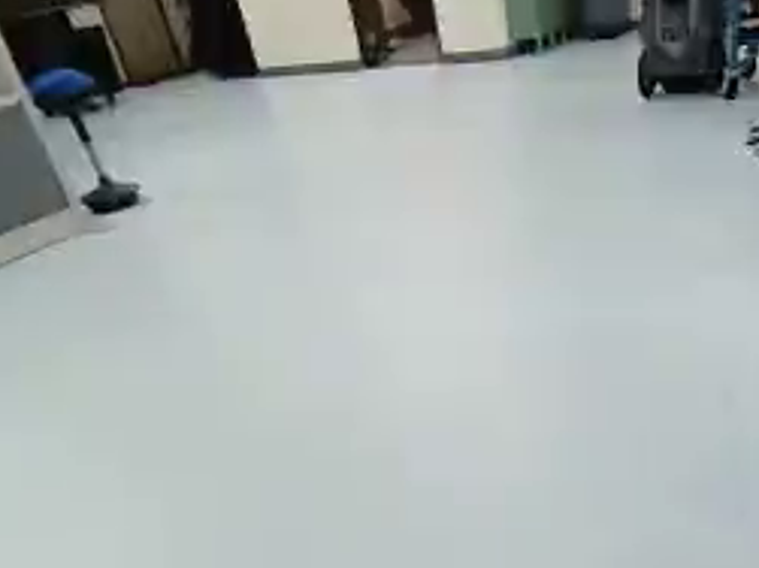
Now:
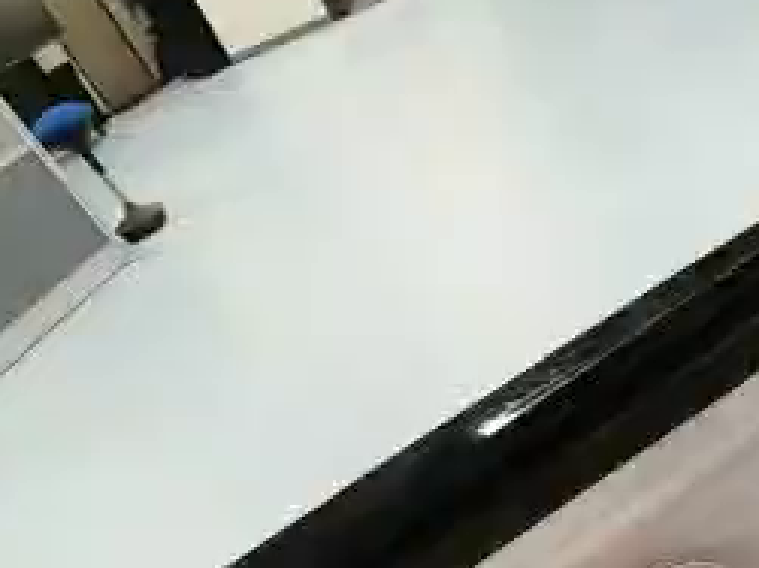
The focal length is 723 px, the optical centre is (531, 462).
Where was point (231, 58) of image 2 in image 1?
[259, 71]
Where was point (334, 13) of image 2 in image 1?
[368, 61]
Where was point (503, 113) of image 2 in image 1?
[475, 201]
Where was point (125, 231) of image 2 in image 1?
[91, 201]
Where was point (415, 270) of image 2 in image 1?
[342, 320]
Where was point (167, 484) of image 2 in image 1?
[32, 457]
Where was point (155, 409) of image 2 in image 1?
[51, 381]
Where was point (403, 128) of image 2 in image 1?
[385, 186]
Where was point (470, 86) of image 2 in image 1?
[457, 167]
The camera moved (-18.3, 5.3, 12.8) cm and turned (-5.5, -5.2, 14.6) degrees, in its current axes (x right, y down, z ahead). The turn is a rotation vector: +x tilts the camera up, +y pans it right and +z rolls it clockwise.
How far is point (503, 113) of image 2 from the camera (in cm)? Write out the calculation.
Match in image 1: (475, 201)
Lens distortion: small
Corrected for the turn = (475, 201) rotated by (5.5, 5.2, -14.6) degrees = (464, 138)
Disparity in x = 464 - 503 = -39 px
Pixels from centre = 464 - 531 = -67 px
Depth = (focal length * move right - pixels from centre * move ahead) / disparity = (723 * (-18.3) - (-67) * 12.8) / (-39) = (-13230.9 - (-857.6)) / (-39) = -12373.3 / (-39) = 317.3 cm
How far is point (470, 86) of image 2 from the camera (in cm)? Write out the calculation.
Match in image 1: (457, 167)
Lens distortion: small
Corrected for the turn = (457, 167) rotated by (5.5, 5.2, -14.6) degrees = (437, 108)
Disparity in x = 437 - 470 = -33 px
Pixels from centre = 437 - 531 = -94 px
Depth = (focal length * move right - pixels from centre * move ahead) / disparity = (723 * (-18.3) - (-94) * 12.8) / (-33) = (-13230.9 - (-1203.2)) / (-33) = -12027.7 / (-33) = 364.5 cm
